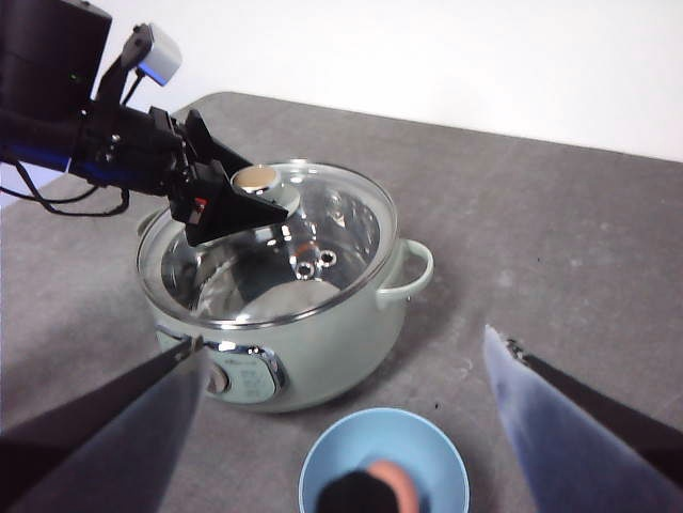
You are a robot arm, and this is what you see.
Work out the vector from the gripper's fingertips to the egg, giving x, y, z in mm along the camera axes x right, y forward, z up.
28, 247, -144

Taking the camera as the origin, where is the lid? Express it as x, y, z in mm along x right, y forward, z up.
-85, 549, -21

